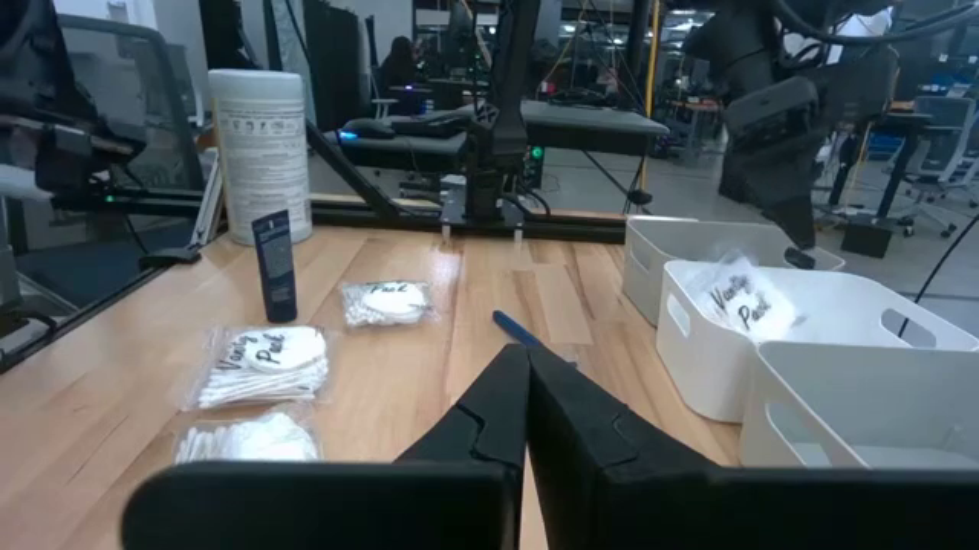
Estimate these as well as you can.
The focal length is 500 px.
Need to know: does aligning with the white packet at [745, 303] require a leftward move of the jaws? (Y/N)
N
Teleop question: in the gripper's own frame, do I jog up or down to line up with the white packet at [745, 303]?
down
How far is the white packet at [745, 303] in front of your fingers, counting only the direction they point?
29.8 cm
